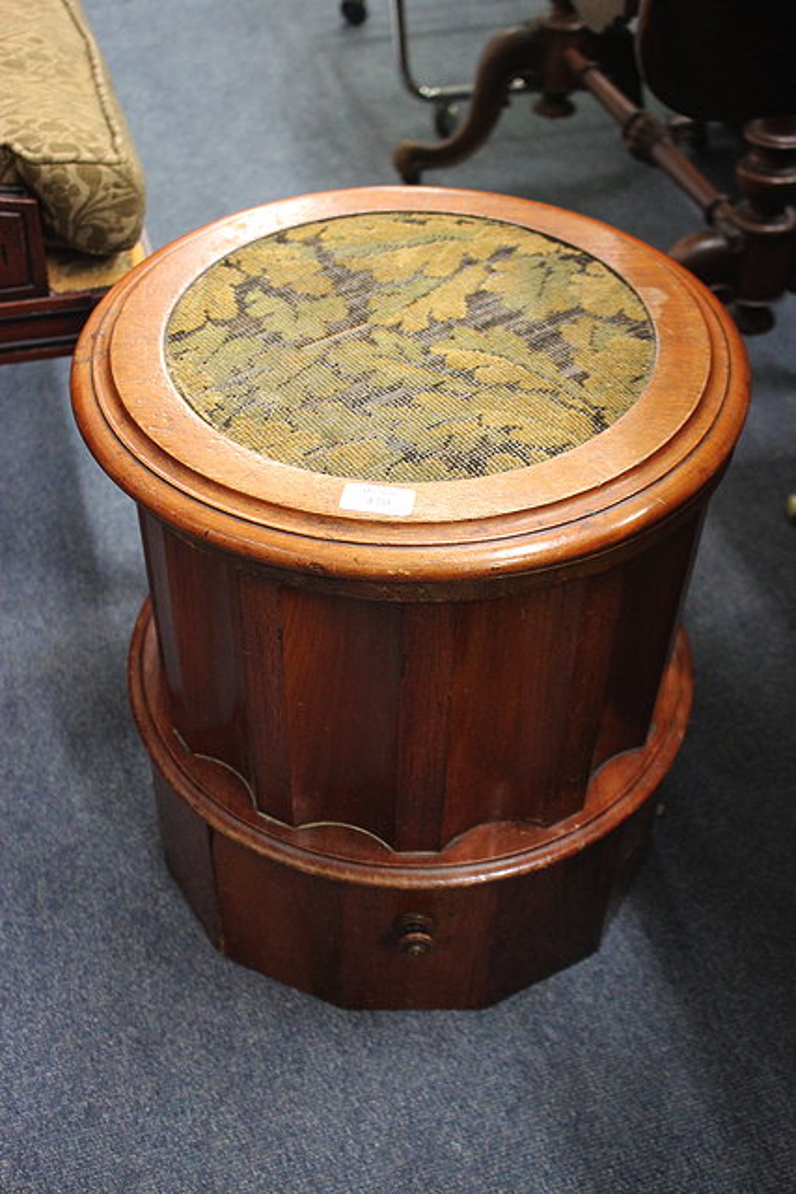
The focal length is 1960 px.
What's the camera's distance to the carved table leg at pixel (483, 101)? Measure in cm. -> 241.4
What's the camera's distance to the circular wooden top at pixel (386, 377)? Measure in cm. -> 130.1
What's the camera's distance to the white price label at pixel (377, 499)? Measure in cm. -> 120.3
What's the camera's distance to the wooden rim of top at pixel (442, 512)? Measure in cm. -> 119.5
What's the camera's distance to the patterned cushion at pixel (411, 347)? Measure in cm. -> 133.1
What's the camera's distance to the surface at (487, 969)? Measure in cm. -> 145.1
